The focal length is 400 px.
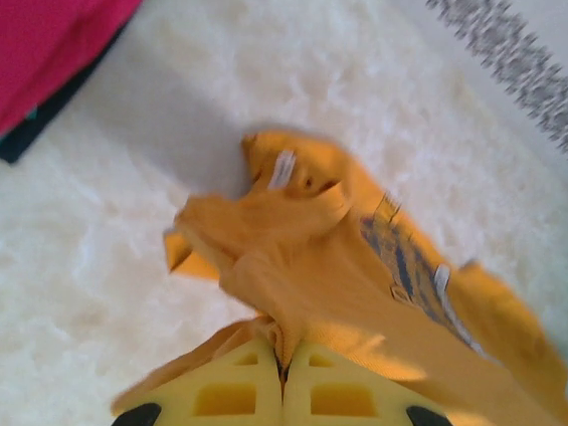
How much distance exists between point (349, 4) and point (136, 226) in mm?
378

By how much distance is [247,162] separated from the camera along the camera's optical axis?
37.5 cm

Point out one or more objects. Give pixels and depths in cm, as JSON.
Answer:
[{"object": "folded magenta t-shirt", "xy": [37, 44], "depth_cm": 23.9}]

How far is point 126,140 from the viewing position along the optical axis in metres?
0.320

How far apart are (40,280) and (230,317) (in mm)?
147

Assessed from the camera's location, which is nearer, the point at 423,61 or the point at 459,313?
the point at 459,313

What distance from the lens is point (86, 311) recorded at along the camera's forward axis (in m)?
0.283

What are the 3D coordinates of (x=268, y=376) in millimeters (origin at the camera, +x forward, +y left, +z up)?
(73, 3, -30)

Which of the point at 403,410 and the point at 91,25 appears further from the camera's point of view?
the point at 91,25

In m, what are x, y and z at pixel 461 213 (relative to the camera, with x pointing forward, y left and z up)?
(0.528, -0.238, -0.001)

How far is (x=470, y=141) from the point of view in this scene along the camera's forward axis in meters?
0.569

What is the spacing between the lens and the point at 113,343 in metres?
0.288

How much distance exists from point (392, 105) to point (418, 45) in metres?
0.121

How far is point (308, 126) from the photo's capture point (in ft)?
1.377

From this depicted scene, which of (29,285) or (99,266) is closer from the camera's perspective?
(29,285)

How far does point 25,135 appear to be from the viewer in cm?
27.3

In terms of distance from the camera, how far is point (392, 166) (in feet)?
1.560

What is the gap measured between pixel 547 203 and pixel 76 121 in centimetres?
69.2
